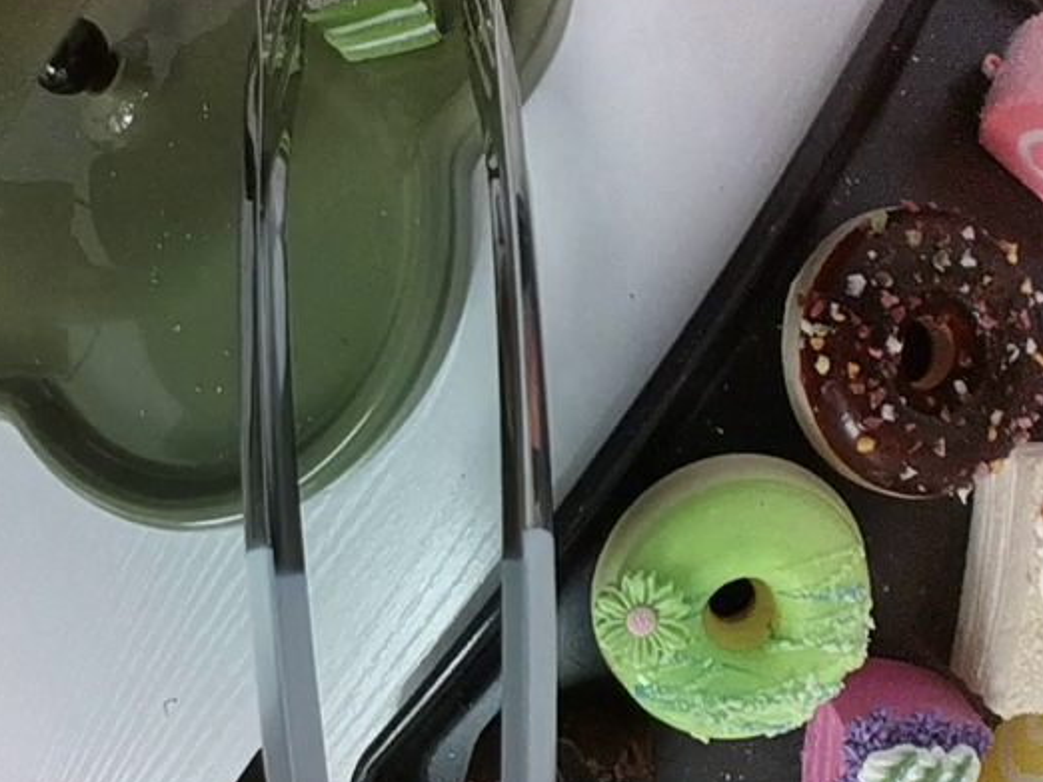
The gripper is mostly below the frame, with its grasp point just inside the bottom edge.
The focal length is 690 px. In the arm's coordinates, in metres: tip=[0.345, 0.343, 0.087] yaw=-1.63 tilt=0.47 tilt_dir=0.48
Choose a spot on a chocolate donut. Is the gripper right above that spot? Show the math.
Chocolate donut: pixel (864, 345)
Where the gripper would land: (484, 633)
Offset right in the image ≈ 0.083 m
Offset up in the image ≈ 0.066 m
Image right, in the arm's axes = (cos(yaw), sin(yaw)) = (cos(-1.63), sin(-1.63)) = (-0.059, -0.998)
Image up, in the arm's axes = (-sin(yaw), cos(yaw)) = (0.998, -0.059)
Move = offset right × image right + offset up × image up = 0.083 × (-0.059, -0.998) + 0.066 × (0.998, -0.059) = (0.061, -0.087) m
New position = tip + move = (0.345, 0.343) + (0.061, -0.087) = (0.406, 0.256) m
Length of the move = √(0.061² + (-0.087)²) = 0.106 m
Lined up (within 0.02 m)? 0.106 ≥ 0.02, so no
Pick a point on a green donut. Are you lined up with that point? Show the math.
Green donut: pixel (726, 527)
Where the gripper would land: (484, 633)
Offset right in the image ≈ 0.053 m
Offset up in the image ≈ 0.028 m
Image right, in the arm's axes = (cos(yaw), sin(yaw)) = (cos(-1.63), sin(-1.63)) = (-0.059, -0.998)
Image up, in the arm's axes = (-sin(yaw), cos(yaw)) = (0.998, -0.059)
Move = offset right × image right + offset up × image up = 0.053 × (-0.059, -0.998) + 0.028 × (0.998, -0.059) = (0.025, -0.055) m
New position = tip + move = (0.345, 0.343) + (0.025, -0.055) = (0.370, 0.288) m
Length of the move = √(0.025² + (-0.055)²) = 0.060 m
Lined up (within 0.02 m)? 0.060 ≥ 0.02, so no
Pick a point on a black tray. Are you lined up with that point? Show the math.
Black tray: pixel (896, 131)
Where the gripper would land: (484, 633)
Offset right in the image ≈ 0.111 m
Offset up in the image ≈ 0.125 m
Image right, in the arm's axes = (cos(yaw), sin(yaw)) = (cos(-1.63), sin(-1.63)) = (-0.059, -0.998)
Image up, in the arm's axes = (-sin(yaw), cos(yaw)) = (0.998, -0.059)
Move = offset right × image right + offset up × image up = 0.111 × (-0.059, -0.998) + 0.125 × (0.998, -0.059) = (0.118, -0.118) m
New position = tip + move = (0.345, 0.343) + (0.118, -0.118) = (0.463, 0.225) m
Length of the move = √(0.118² + (-0.118)²) = 0.167 m
Lined up (within 0.02 m)? 0.167 ≥ 0.02, so no
